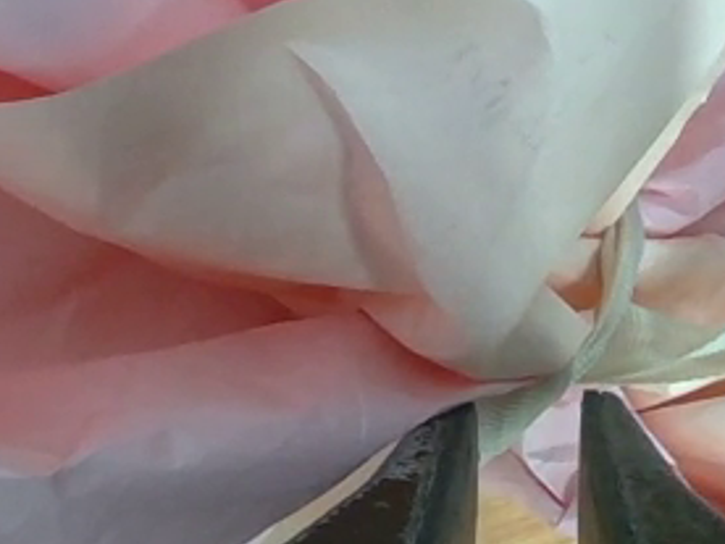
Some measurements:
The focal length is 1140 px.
[request] So how far is pixel (560, 111) from pixel (127, 329)?
A: 8.1 centimeters
B: 15.2 centimeters
C: 28.7 centimeters
D: 4.3 centimeters
[reply] A: 8.1 centimeters
[request] How far is pixel (510, 17) from where the picture was taken?
A: 10.7 centimeters
B: 22.8 centimeters
[reply] A: 10.7 centimeters
[request] Work out how far pixel (127, 329) is from the camera's viewpoint.
A: 17.0 centimeters
B: 63.4 centimeters
C: 26.4 centimeters
D: 40.9 centimeters
[reply] A: 17.0 centimeters
